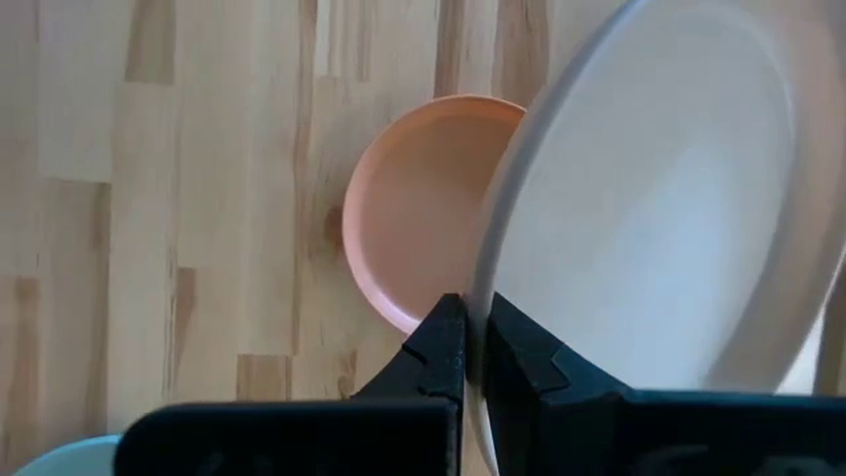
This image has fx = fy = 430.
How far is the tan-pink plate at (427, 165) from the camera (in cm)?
31.7
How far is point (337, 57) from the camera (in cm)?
31.1
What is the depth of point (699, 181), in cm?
14.3
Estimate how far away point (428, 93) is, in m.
0.323
